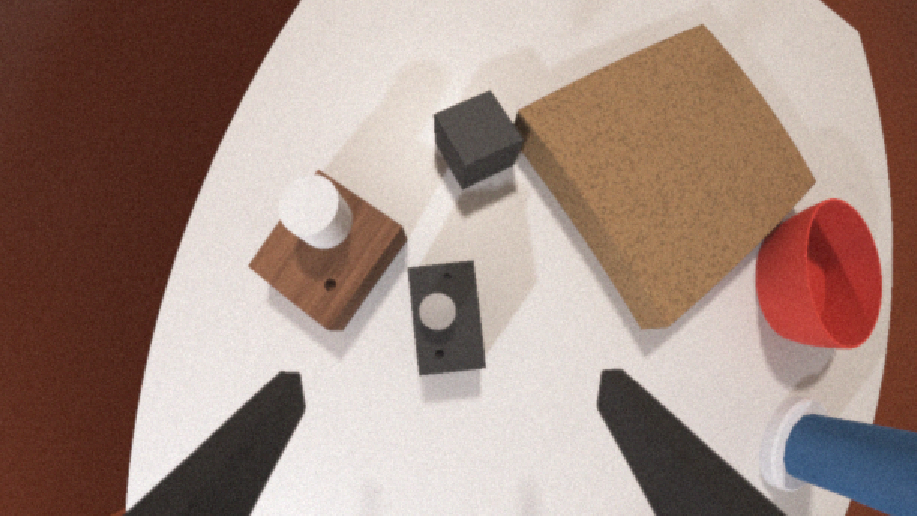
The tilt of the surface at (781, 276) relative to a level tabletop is 85°.
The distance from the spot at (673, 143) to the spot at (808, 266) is 20.4 centimetres.
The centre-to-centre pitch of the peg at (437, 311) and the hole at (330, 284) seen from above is 7.0 centimetres.
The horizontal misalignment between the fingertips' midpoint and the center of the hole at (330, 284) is 9.0 centimetres.
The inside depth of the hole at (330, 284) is 0.8 centimetres.
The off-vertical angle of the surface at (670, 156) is 90°.
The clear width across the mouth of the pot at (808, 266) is 12.0 centimetres.
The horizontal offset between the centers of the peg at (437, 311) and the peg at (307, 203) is 9.4 centimetres.
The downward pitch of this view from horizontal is 79°.
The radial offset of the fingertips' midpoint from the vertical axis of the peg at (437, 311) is 3.3 centimetres.
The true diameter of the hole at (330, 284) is 0.8 centimetres.
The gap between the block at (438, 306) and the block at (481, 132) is 6.1 centimetres.
